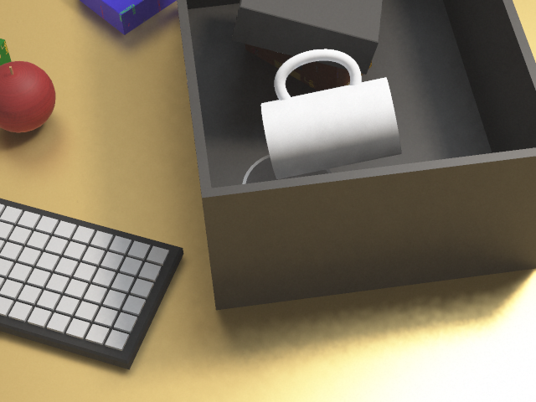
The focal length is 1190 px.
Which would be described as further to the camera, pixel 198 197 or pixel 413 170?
pixel 198 197

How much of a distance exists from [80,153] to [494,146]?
41.3cm

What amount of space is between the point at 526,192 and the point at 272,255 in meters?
0.222

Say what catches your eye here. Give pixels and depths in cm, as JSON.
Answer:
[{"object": "mug", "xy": [329, 121], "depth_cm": 101.6}]

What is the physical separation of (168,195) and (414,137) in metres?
0.254

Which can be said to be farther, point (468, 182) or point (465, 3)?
point (465, 3)

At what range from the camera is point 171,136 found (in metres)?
1.209

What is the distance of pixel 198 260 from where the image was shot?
3.661 ft

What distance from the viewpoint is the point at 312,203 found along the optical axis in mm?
972

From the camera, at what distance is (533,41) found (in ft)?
4.179

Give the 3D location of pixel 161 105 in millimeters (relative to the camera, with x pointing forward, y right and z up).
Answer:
(1235, -111, 100)

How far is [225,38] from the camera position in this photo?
1.286m

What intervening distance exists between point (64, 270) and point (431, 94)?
1.376 feet

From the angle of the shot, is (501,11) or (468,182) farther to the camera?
(501,11)

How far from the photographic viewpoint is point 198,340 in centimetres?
106.4

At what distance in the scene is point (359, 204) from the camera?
0.983m

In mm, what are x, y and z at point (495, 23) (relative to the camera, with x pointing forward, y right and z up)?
(1106, 212, 166)

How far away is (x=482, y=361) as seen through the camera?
1.043 meters
